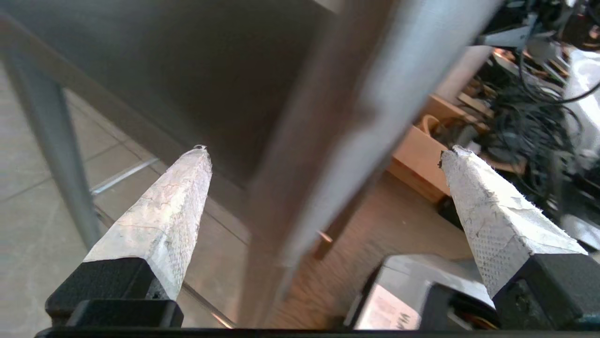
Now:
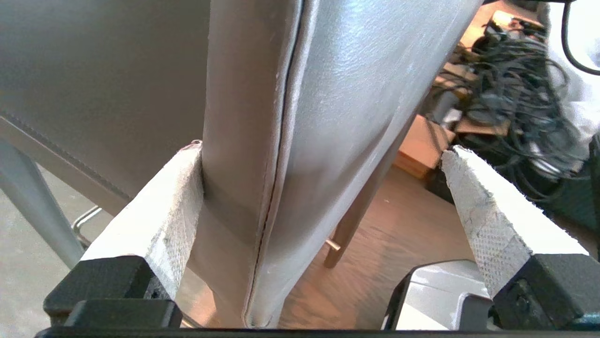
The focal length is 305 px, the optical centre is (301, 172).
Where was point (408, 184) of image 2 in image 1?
[422, 207]
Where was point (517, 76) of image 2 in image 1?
[535, 119]
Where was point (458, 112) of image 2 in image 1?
[478, 146]
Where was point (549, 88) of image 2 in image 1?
[565, 134]
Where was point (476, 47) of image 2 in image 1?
[494, 84]
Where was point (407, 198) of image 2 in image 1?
[421, 221]
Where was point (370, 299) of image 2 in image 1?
hidden
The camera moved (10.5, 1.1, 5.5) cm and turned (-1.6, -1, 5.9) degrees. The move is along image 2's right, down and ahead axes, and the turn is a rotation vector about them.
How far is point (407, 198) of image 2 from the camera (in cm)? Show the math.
In image 1: (421, 221)
Lens distortion: small
With the camera's turn undone = (421, 221) rotated by (1.6, 1, -5.9) degrees = (431, 200)
Shift in x = 431 − 407 = 24 px
Pixels from centre = 431 − 301 = 130 px
Depth = (focal length × move right − pixels from centre × move ahead) ÷ shift = (305 × 10.5 − 130 × 5.5) ÷ 24 = (3202.5 − 715) ÷ 24 = 2487.5 ÷ 24 = 103.6 cm
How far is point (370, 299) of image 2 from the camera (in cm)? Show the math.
In image 1: hidden, so can't triangulate
Depth by eye ≈ 75.5 cm
